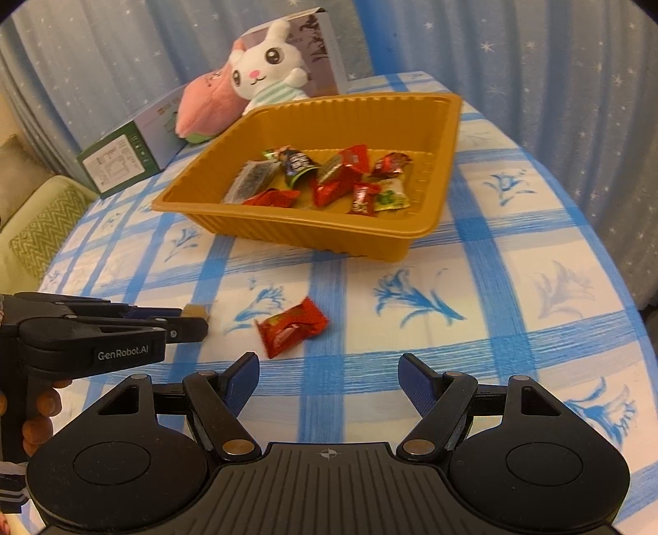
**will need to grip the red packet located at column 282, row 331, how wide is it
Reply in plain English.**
Around 2.3 cm across.

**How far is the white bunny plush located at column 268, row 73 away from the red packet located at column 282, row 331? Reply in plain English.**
It's about 38.0 cm.

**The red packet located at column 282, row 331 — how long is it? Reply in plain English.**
4.4 cm.

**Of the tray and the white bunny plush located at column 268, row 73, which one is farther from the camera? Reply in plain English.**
I think the white bunny plush.

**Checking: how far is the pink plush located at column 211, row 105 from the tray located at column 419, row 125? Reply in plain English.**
Best guess: 40.1 cm.

